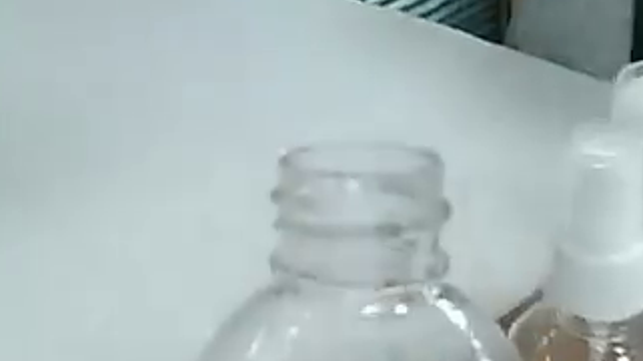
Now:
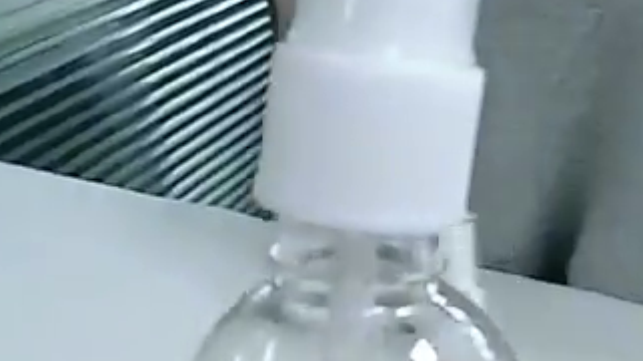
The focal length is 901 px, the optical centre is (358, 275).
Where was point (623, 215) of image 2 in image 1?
out of view
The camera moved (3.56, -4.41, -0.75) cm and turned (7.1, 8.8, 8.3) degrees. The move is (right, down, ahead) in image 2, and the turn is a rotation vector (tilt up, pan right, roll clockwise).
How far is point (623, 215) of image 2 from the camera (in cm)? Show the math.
Match in image 1: out of view, so can't triangulate
Depth by eye ≈ 49.0 cm
